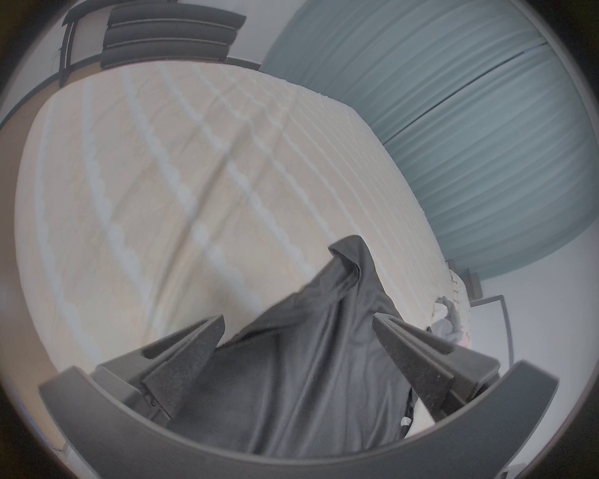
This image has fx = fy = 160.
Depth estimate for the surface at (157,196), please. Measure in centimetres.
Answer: That's 11.9 centimetres.
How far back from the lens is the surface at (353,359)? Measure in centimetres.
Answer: Its depth is about 18.7 centimetres.
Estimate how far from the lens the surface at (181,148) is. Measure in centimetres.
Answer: The camera is 14.6 centimetres from the surface at (181,148).
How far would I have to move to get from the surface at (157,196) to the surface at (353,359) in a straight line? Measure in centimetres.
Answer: Looks like 30.4 centimetres.
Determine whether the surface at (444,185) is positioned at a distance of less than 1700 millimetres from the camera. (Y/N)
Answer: Y
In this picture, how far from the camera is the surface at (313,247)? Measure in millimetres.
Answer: Looks like 215 millimetres.
